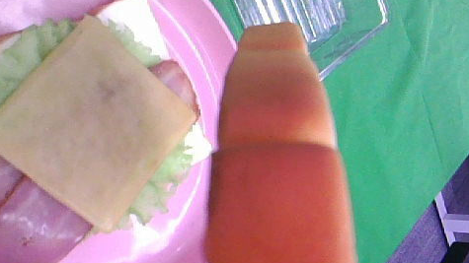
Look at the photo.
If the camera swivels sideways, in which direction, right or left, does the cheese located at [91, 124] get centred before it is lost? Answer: Left.
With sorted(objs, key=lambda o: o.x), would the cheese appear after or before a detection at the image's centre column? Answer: Before.
